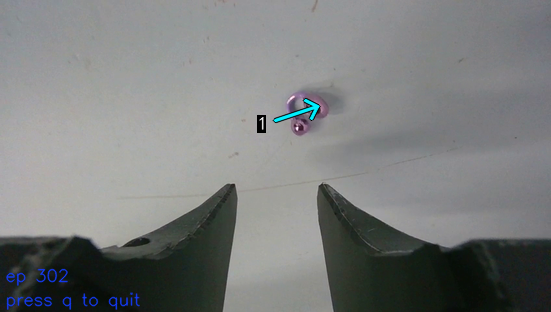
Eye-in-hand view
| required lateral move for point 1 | right |
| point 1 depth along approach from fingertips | 0.066 metres |
